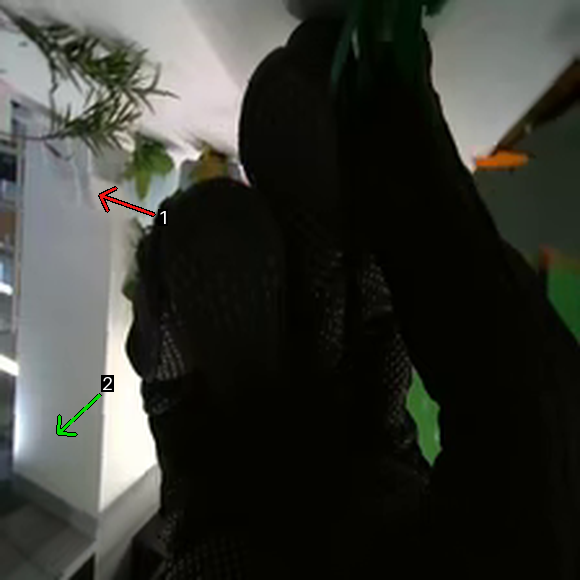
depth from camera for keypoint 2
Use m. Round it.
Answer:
2.8
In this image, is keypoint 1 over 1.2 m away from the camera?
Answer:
yes
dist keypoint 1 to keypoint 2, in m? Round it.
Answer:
1.4
